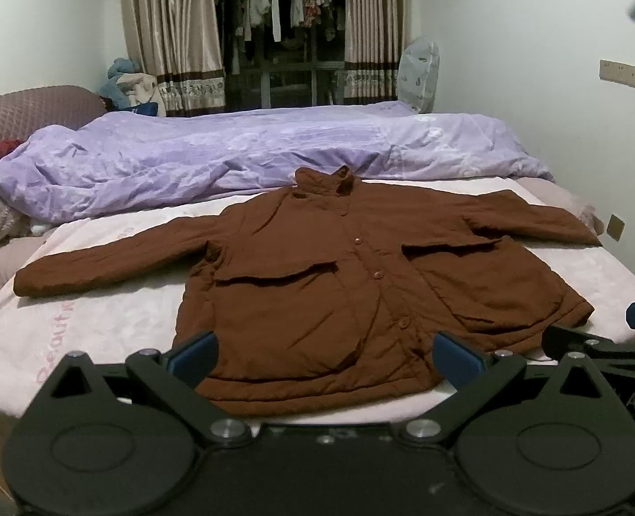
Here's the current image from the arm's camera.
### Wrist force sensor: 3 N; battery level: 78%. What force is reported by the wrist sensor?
The wrist force sensor reports 3 N.

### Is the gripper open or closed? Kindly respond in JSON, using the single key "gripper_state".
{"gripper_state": "open"}

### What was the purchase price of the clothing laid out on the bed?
The photo cannot tell.

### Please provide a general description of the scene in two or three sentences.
The photo shows a bedroom in which a garment is spread out on a bed with pale bedding and a crumpled cover behind it. Patterned curtains frame a dark window in the background, where clothes are hanging. Part of a black gripper is visible along the bottom edge.

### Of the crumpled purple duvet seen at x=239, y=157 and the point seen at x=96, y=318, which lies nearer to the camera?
The point seen at x=96, y=318

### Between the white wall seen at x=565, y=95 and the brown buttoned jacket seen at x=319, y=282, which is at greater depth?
The white wall

